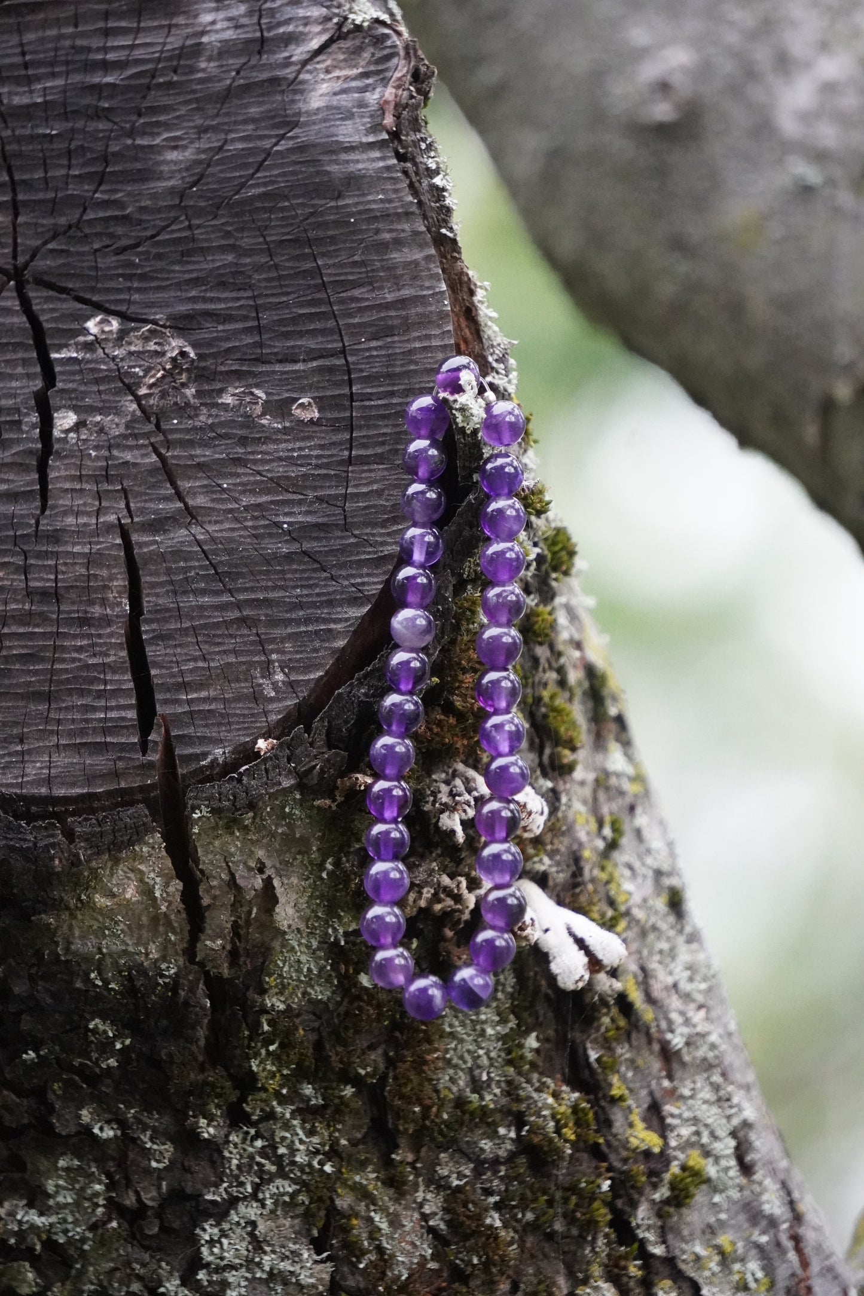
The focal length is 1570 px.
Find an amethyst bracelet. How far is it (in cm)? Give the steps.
Location: (412, 709)
Endpoints: (428, 1020), (464, 357)
Apparent span = √((464 - 428)² + (1020 - 357)²) = 664 px
Real span ≈ 9.2 cm
Distance from the camera = focal length · real span / apparent span = 1570 · 9.2 / 664 = 21.8 cm
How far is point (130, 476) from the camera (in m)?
0.219
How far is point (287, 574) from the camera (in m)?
0.218
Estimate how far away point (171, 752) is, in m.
0.214
